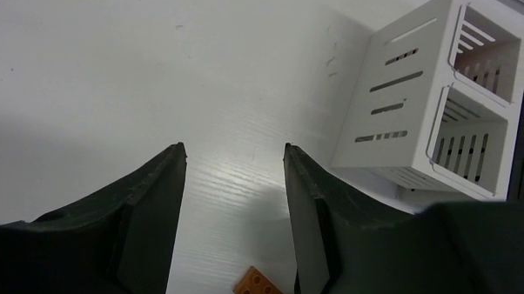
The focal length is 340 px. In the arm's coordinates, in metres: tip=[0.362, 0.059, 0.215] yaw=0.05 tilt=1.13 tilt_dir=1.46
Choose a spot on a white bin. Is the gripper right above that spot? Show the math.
White bin: at (432, 121)
Going straight down, the gripper lands at: (176, 174)
Gap right in the picture ≈ 0.199 m
Gap up in the picture ≈ 0.039 m
Picture right, in the arm's axes = (cos(yaw), sin(yaw)) = (cos(0.05), sin(0.05)) = (0.999, 0.050)
Picture up, in the arm's axes = (-sin(yaw), cos(yaw)) = (-0.050, 0.999)
Move = gap right × picture right + gap up × picture up = 0.199 × (0.999, 0.050) + 0.039 × (-0.050, 0.999) = (0.197, 0.049) m
New position = tip + move = (0.362, 0.059) + (0.197, 0.049) = (0.559, 0.108) m
Distance to move = √(0.197² + 0.049²) = 0.203 m
Lined up (within 0.02 m)? 0.203 ≥ 0.02, so no
